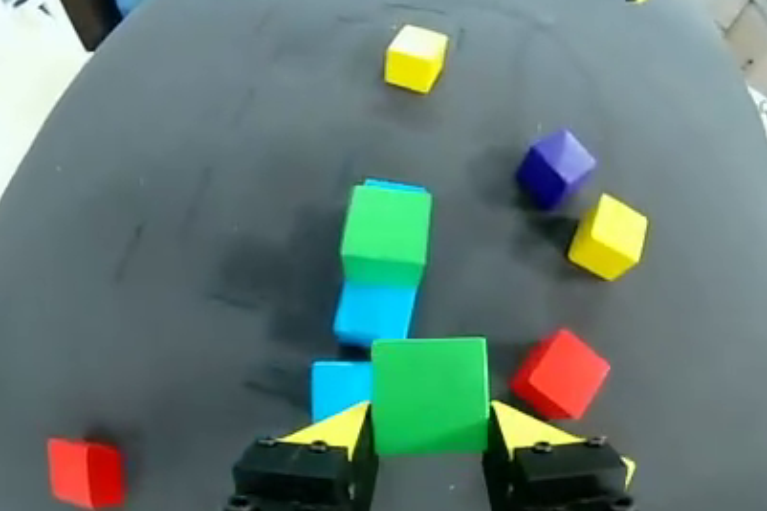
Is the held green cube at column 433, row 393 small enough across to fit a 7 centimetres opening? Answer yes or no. Yes
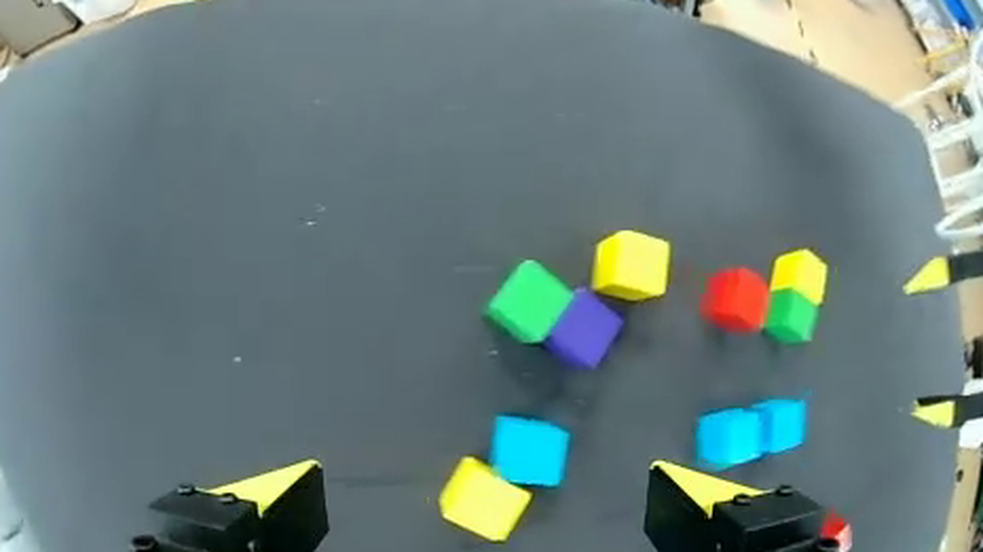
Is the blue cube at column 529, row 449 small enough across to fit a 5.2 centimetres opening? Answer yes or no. Yes
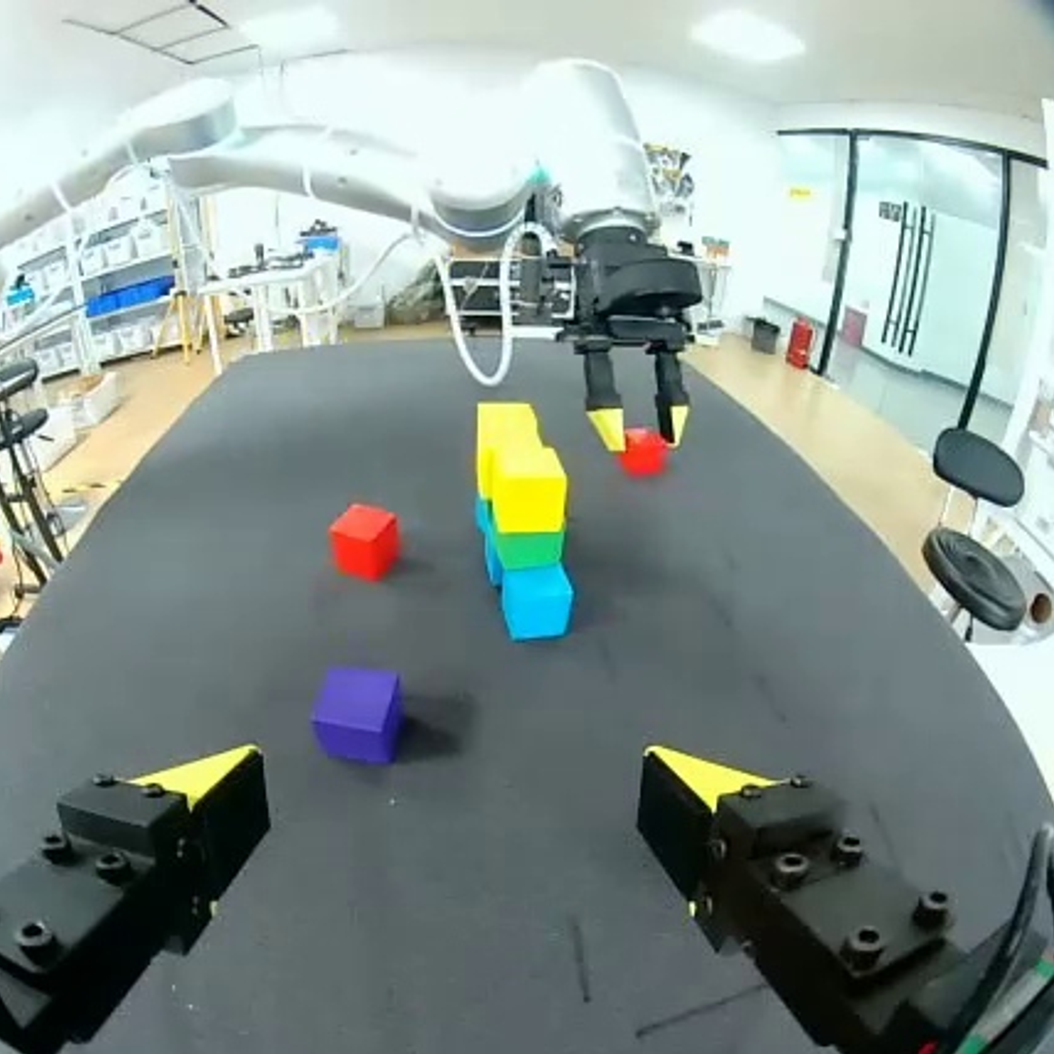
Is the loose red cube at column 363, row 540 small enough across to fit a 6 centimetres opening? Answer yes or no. Yes
